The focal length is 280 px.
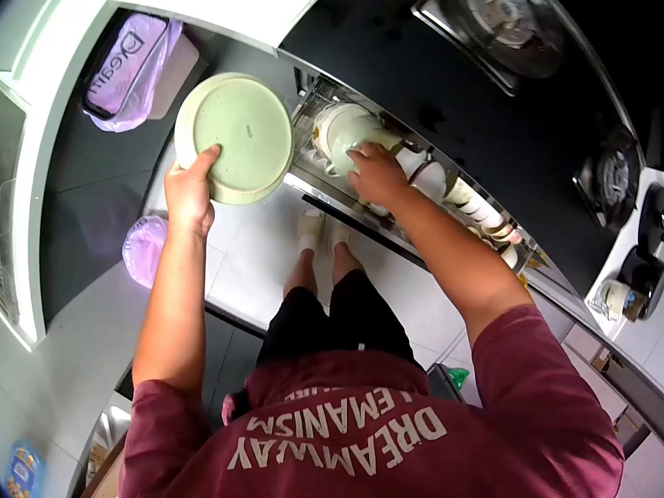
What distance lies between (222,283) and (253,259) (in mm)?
211

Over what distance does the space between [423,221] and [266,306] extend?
1.04 meters

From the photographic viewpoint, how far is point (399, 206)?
1.302 feet

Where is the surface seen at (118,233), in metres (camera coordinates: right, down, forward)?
(-0.900, -0.066, 0.897)

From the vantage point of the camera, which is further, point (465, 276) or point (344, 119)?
point (344, 119)

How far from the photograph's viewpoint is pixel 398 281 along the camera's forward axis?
1.38 meters

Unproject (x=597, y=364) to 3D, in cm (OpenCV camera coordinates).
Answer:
(194.0, 86.4, 116.1)

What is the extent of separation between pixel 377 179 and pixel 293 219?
740 millimetres

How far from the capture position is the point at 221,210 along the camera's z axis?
1.11 m

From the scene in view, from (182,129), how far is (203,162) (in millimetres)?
58

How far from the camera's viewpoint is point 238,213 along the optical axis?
1.12 meters

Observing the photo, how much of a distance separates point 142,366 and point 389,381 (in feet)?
1.15

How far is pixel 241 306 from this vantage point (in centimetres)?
125.6

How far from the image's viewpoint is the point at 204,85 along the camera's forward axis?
28.9 centimetres

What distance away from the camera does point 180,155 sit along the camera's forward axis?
298 millimetres

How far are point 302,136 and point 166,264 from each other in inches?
19.42

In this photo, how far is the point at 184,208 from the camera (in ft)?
0.95

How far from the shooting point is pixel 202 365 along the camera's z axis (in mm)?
301

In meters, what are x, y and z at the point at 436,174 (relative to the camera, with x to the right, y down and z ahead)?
(0.251, -0.181, 0.618)
